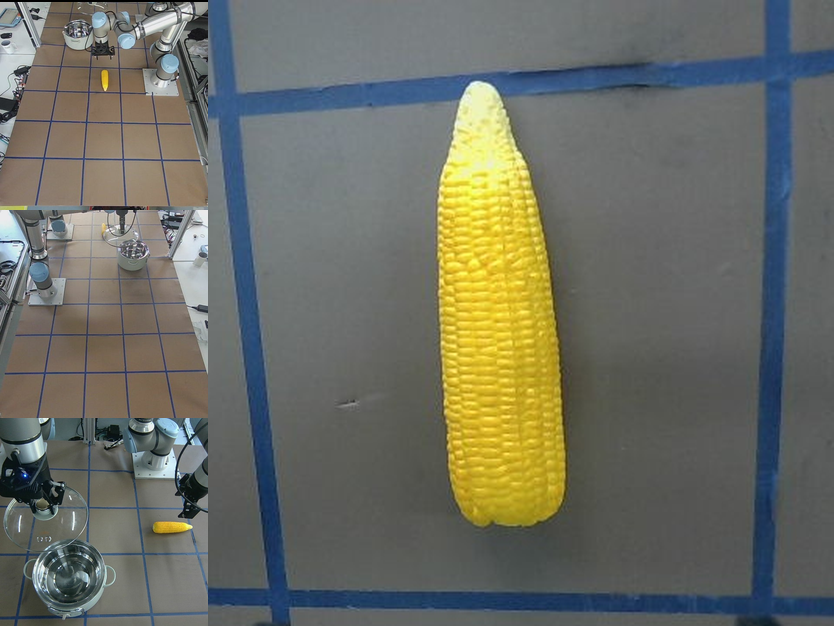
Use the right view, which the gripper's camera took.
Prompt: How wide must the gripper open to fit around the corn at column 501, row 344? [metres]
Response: Approximately 0.047 metres.

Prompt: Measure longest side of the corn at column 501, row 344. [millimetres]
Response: My estimate is 183 millimetres.

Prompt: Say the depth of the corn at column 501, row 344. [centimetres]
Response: I'd say 28.7 centimetres.

